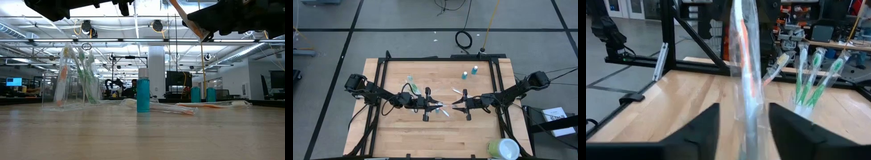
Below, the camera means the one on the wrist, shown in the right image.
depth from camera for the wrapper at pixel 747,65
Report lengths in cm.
It's about 10.1 centimeters away.
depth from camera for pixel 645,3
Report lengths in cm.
It's about 460.1 centimeters away.
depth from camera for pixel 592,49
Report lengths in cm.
It's about 328.8 centimeters away.
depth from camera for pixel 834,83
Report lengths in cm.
It's about 61.8 centimeters away.
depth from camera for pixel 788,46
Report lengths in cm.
It's about 201.4 centimeters away.
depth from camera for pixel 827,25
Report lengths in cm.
It's about 186.4 centimeters away.
